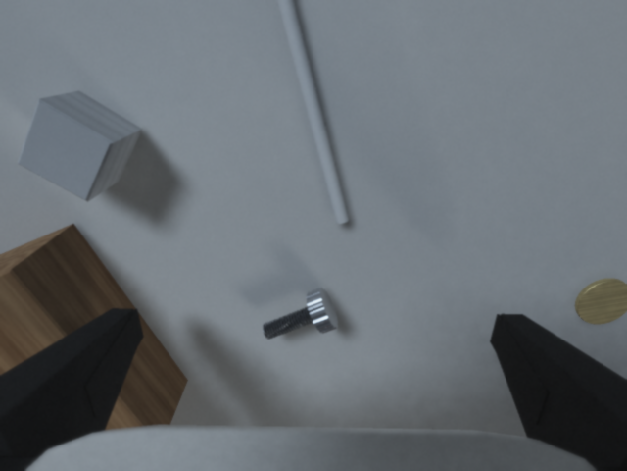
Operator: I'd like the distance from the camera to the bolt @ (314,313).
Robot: 5.1 inches
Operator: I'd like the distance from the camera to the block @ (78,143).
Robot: 4.0 inches
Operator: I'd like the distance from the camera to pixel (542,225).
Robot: 5.0 inches
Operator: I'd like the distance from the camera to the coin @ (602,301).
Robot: 5.4 inches
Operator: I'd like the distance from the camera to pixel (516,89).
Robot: 4.4 inches
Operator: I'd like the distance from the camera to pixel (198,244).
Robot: 5.3 inches
